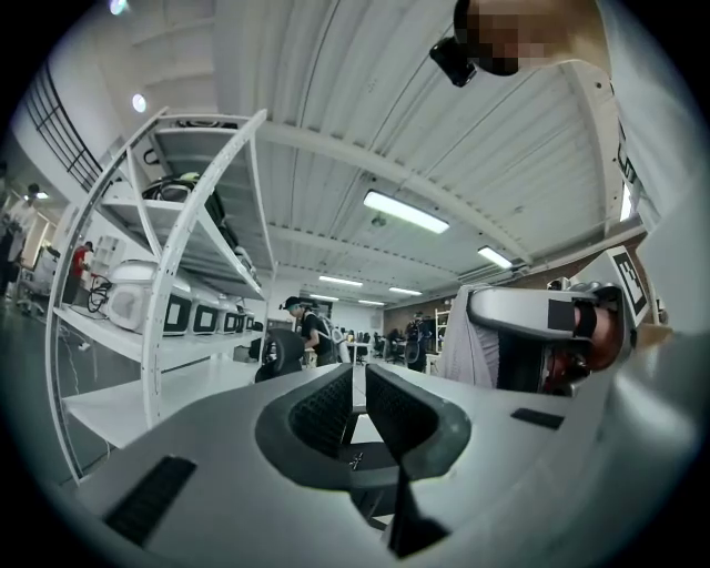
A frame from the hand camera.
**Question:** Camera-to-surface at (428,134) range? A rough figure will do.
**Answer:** around 1.2 m

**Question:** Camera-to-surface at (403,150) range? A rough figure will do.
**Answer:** around 1.5 m

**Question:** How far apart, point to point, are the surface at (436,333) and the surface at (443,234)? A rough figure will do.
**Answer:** around 3.4 m

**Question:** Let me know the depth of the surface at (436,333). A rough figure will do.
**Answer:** around 4.9 m

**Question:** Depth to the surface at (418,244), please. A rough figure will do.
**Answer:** around 3.3 m

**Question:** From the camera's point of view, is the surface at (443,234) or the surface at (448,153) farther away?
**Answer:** the surface at (443,234)

